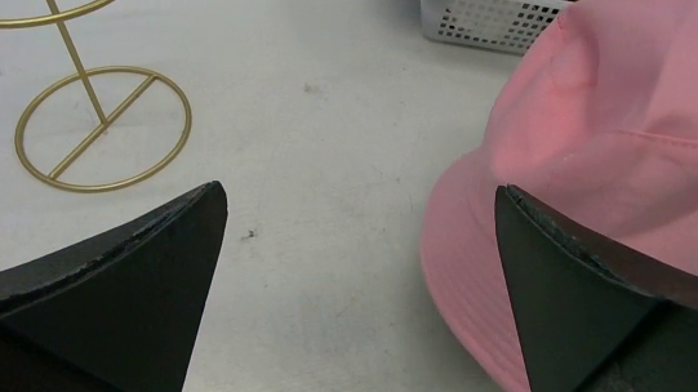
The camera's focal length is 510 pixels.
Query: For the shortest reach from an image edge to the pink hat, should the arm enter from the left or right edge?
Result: right
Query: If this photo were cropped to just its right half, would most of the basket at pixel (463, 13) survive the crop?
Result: yes
